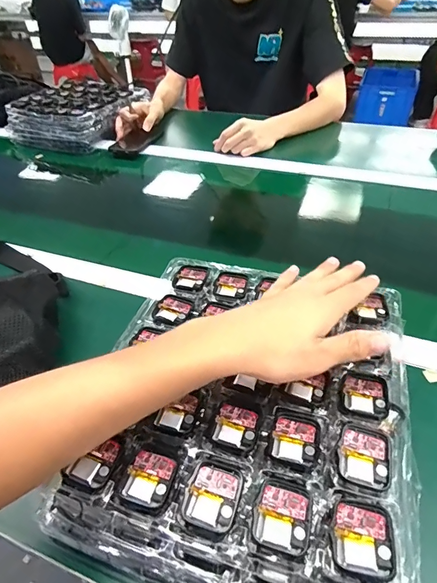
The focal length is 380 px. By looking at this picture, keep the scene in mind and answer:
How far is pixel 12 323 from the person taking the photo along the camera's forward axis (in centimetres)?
40.0

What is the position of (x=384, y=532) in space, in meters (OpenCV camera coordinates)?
(0.107, 0.155, 0.243)

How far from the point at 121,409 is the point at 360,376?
20.8 centimetres

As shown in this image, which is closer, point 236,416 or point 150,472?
point 150,472

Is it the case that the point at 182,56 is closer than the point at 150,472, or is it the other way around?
the point at 150,472

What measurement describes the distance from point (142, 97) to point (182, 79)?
26.0 cm

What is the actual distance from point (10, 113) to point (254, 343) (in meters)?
0.97

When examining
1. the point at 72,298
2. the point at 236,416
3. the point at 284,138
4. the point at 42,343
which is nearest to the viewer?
the point at 236,416

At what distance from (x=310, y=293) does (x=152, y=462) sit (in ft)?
0.60

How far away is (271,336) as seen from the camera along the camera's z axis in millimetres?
284

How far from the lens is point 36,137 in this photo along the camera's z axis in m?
0.93

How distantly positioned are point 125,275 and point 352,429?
0.39 meters

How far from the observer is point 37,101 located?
934 millimetres

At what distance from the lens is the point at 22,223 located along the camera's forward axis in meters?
0.64

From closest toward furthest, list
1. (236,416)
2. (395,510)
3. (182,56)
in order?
1. (395,510)
2. (236,416)
3. (182,56)

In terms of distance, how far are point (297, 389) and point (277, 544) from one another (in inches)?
4.57

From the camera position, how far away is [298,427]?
0.30 metres

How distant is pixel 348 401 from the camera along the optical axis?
0.32m

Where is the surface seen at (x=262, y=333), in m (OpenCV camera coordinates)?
(0.033, 0.031, 0.284)

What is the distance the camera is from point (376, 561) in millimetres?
232

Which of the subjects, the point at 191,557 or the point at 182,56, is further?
the point at 182,56

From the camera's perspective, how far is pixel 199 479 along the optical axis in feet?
0.90

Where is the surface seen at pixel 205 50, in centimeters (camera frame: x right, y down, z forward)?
(-4.0, -74.2, 116.4)
